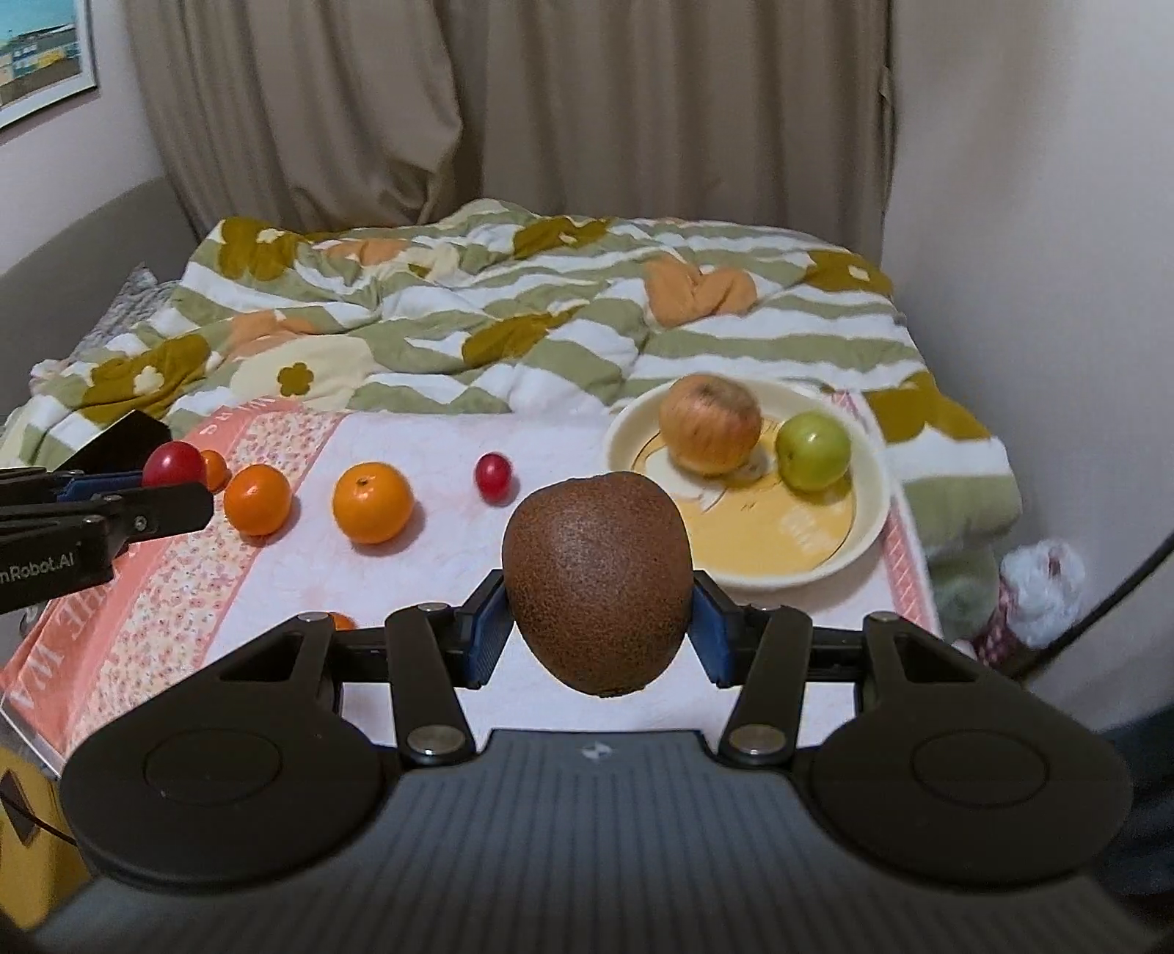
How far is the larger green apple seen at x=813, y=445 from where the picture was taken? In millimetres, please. about 349 mm
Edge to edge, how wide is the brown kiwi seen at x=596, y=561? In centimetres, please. about 4.3 cm
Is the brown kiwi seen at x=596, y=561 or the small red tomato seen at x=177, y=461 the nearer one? the brown kiwi
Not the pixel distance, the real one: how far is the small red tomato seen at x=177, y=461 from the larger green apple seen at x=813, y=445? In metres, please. about 0.357 m
